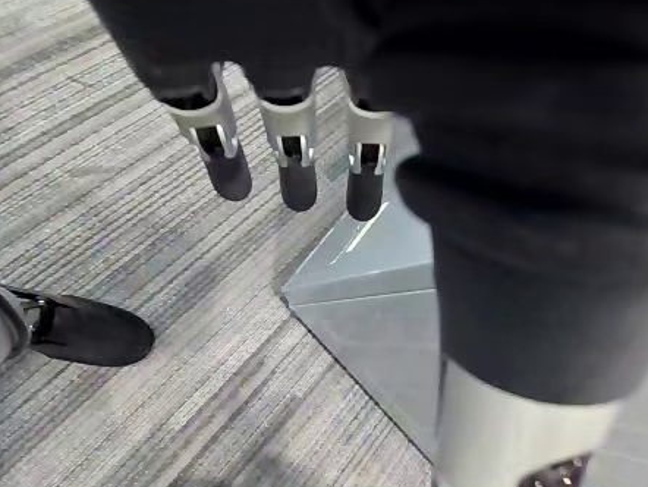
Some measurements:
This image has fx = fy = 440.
### Between the point at (46, 184) and the point at (544, 395), which is at greater depth?
A: the point at (46, 184)
B: the point at (544, 395)
A

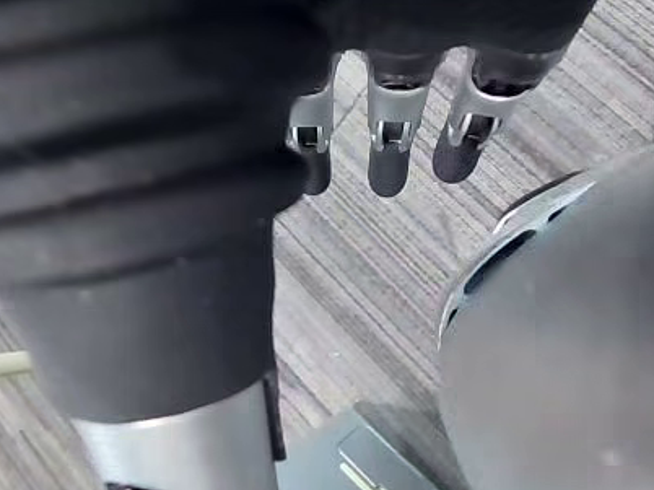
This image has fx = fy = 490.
### Between the point at (269, 240) and the point at (425, 225), which is at greater depth?
A: the point at (269, 240)
B: the point at (425, 225)
B

